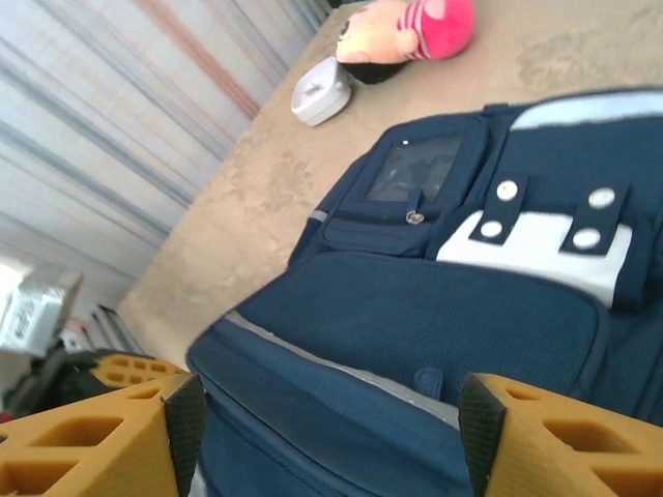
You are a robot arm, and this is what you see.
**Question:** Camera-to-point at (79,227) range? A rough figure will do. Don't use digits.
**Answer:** sixty-eight centimetres

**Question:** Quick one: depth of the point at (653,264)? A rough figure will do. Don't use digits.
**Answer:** twenty-two centimetres

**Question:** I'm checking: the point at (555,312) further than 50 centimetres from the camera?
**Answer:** no

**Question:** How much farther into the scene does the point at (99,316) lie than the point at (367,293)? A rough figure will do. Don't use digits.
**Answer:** forty-four centimetres

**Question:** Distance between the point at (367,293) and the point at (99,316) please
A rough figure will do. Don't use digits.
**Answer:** sixty-three centimetres

